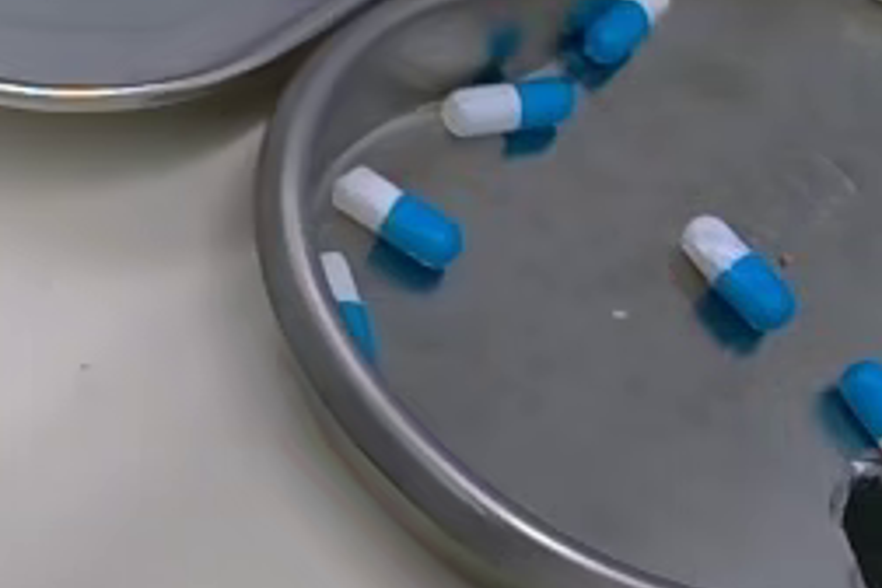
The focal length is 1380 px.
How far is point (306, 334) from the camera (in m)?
0.17
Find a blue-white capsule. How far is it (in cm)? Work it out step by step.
Position in the image: (747, 285)
Endpoints: (689, 223), (786, 320)
Span in pixels = sqrt((786 - 689)^2 + (320 - 223)^2) = 137 px
True span: about 2.1 cm
Depth = focal length * true span / span in pixels = 1380 * 2.1 / 137 = 21.2 cm
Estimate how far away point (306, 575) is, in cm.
17.4
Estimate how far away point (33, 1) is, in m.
0.22
